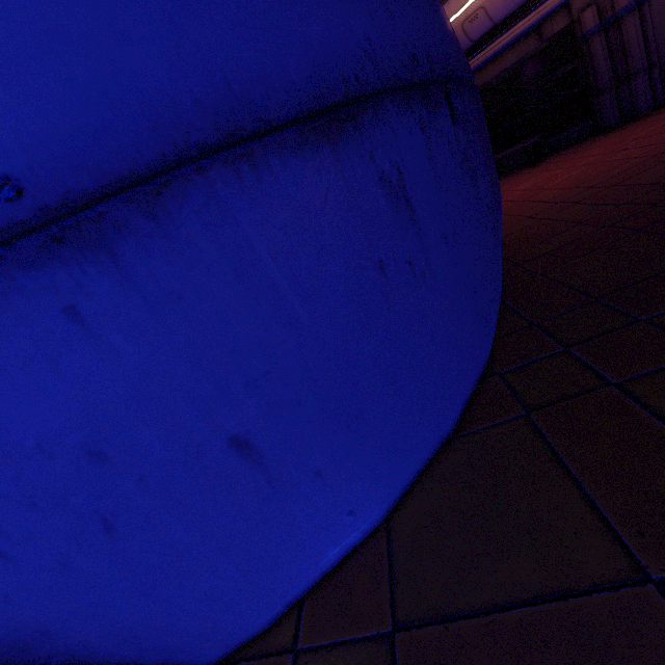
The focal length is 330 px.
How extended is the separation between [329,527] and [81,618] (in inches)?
33.6

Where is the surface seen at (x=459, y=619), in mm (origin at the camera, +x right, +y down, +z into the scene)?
(461, 1040, 1203)

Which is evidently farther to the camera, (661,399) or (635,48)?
(635,48)

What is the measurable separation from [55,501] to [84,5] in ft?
3.90

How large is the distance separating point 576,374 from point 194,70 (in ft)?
7.44

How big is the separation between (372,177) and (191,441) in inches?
41.5

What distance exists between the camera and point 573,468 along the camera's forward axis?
147 cm

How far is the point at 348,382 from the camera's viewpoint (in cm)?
121

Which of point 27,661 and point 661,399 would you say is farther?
point 661,399

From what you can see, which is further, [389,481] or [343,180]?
[389,481]

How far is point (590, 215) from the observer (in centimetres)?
393

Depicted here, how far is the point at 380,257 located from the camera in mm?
1237

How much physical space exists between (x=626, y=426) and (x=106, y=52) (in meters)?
2.28

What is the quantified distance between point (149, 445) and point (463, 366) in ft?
5.08

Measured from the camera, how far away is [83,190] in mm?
764

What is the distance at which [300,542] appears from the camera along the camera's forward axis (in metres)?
1.35

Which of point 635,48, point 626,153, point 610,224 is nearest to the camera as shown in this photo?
point 610,224

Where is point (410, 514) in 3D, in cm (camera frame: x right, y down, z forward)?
(39, 91, 167)

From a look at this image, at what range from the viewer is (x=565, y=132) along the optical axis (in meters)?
8.98

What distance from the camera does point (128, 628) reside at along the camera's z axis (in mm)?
1101

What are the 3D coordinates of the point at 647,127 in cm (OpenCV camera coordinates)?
(604, -393, 637)

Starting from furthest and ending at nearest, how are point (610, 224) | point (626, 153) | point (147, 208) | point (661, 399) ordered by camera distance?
point (626, 153) → point (610, 224) → point (661, 399) → point (147, 208)

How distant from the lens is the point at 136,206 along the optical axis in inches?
31.8
